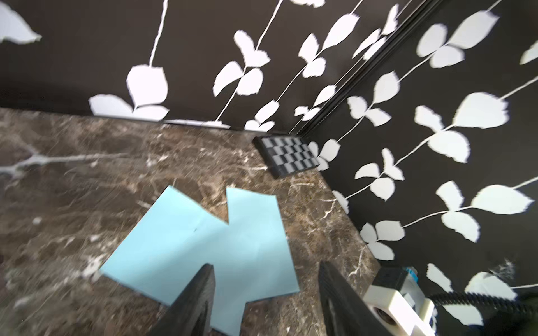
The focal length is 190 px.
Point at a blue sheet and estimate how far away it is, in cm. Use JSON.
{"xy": [178, 238], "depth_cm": 31.0}
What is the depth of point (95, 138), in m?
0.320
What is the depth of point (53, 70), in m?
0.295
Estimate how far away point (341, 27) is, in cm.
51.0
